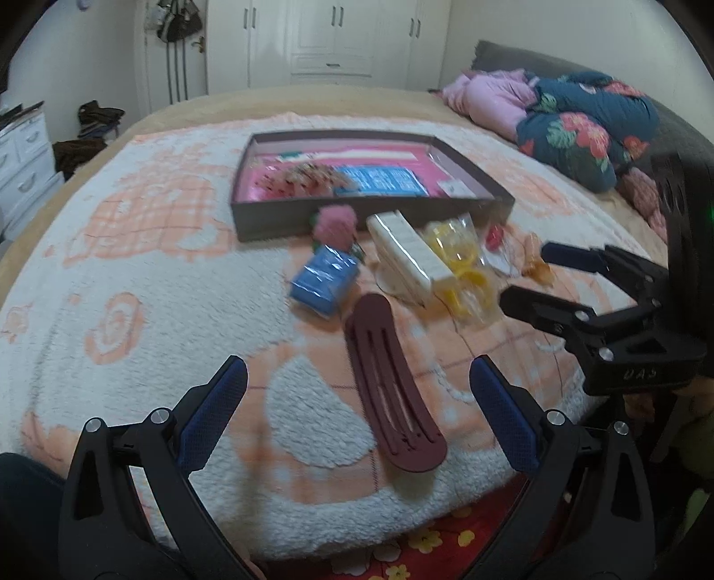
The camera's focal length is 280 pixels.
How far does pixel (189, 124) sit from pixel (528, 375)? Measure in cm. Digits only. 88.2
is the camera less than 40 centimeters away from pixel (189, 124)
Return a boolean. False
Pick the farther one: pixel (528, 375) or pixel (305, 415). pixel (528, 375)
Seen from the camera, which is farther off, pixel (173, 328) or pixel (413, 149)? pixel (413, 149)
